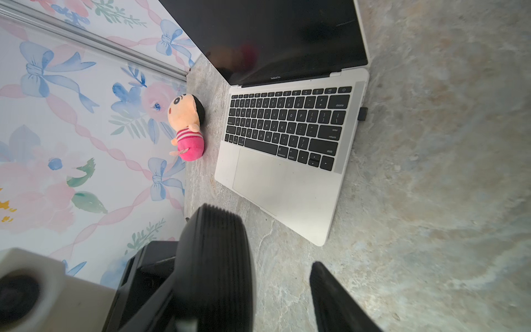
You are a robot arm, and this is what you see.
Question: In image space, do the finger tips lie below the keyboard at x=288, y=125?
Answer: Yep.

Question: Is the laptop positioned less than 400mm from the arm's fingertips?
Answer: Yep.

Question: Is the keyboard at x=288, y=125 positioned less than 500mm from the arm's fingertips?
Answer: Yep.

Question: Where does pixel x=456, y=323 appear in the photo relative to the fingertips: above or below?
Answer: Below.

